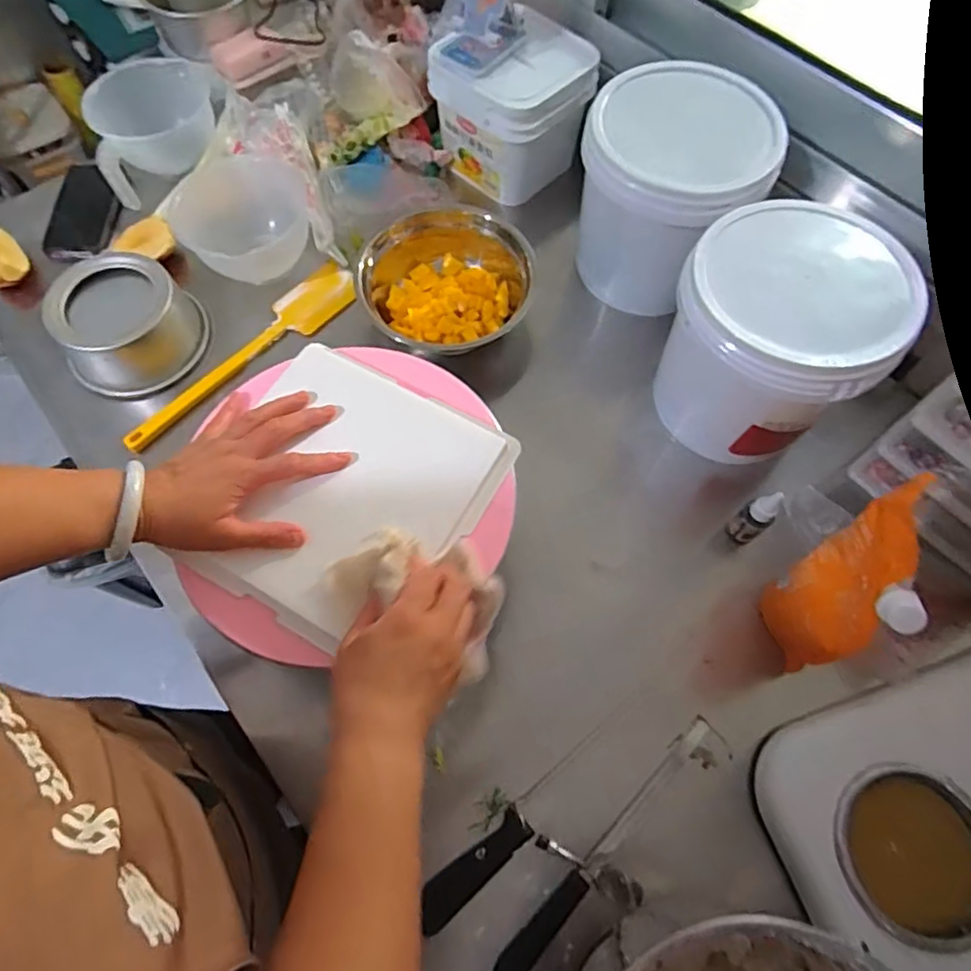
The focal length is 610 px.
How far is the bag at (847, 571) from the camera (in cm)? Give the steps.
Edge pixels: (763, 624), (935, 476)
Physical size ≈ 19.4 cm
Size in pixels = √((935 - 763)² + (624 - 476)²) = 227 px
Distance from the camera = focal length · physical size / size in pixels = 610 · 19.4 / 227 = 52.1 cm
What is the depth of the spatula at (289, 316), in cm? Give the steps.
Edge pixels: (130, 451), (350, 274)
Physical size ≈ 33.3 cm
Size in pixels = √((350 - 130)² + (451 - 274)²) = 282 px
Distance from the camera = focal length · physical size / size in pixels = 610 · 33.3 / 282 = 72.0 cm
